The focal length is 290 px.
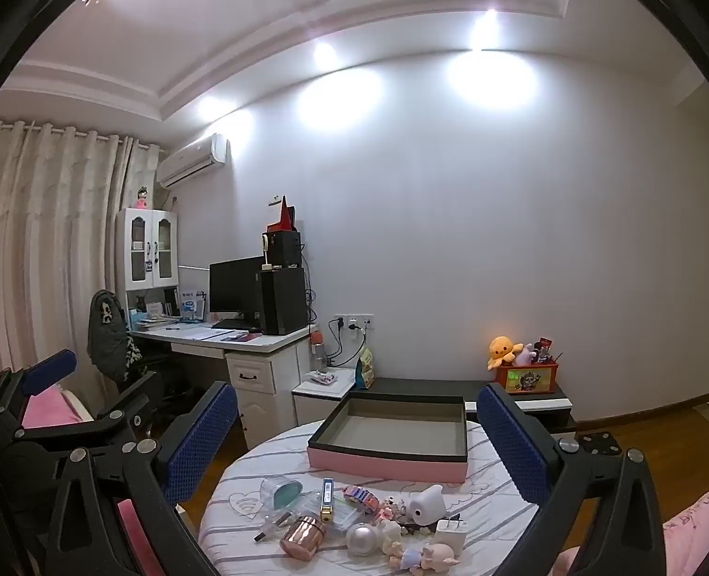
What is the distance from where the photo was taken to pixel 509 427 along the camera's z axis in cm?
8.7

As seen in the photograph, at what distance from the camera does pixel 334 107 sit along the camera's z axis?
169.1 centimetres

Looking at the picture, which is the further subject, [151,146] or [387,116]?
[151,146]

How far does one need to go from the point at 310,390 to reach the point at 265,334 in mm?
400

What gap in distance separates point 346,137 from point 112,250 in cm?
208.1

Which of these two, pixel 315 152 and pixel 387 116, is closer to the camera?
pixel 387 116

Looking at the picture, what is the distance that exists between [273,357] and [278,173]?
1.257 meters

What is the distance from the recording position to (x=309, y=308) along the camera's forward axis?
180.1 centimetres

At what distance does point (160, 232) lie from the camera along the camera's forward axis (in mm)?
2103

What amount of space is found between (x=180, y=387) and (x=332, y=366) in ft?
3.698

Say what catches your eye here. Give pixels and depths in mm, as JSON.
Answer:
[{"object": "box", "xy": [389, 464], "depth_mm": 400}, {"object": "copper jar", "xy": [303, 538], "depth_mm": 246}]

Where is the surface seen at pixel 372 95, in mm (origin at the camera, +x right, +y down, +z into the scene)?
(117, -1285, 1597)

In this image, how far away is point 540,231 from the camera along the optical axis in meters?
1.325

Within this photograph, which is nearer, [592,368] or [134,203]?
[592,368]

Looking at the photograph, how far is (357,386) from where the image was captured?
4.989 ft

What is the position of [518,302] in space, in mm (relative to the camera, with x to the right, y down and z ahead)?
(893, 69, 1389)

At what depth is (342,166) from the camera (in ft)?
5.542

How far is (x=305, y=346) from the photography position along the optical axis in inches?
64.02
